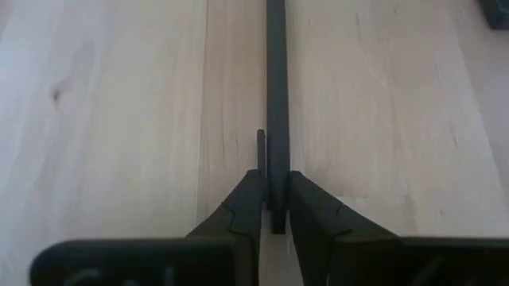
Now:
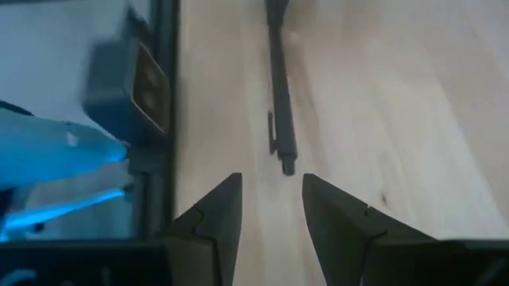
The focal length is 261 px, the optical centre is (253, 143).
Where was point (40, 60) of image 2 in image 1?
out of view
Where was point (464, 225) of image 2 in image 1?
[135, 97]
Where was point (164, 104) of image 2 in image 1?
out of view
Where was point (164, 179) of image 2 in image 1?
out of view
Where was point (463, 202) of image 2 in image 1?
[150, 71]
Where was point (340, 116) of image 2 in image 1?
out of view
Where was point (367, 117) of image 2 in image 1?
out of view
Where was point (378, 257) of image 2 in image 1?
on the gripper
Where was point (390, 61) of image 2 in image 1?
out of view
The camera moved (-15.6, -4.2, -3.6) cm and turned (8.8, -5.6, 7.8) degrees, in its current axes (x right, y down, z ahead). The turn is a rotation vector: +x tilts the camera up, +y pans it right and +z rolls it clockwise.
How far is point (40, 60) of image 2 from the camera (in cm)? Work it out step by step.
In image 1: out of view, so can't triangulate
Estimated depth ≈ 21.6 cm
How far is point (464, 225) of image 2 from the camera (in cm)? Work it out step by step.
In image 1: (135, 97)
Lens distortion: small
With the camera's turn undone = (135, 97) rotated by (-8.8, 5.6, -7.8) degrees = (163, 152)
Parallax in x = 163 − 464 = -301 px
Pixels from centre = 163 − 253 = -90 px
Depth = (focal length × move right − pixels from centre × move ahead) ÷ parallax = (261 × (-15.6) − (-90) × (-3.6)) ÷ (-301) = (-4071.6 − 324) ÷ (-301) = -4395.6 ÷ (-301) = 14.6 cm
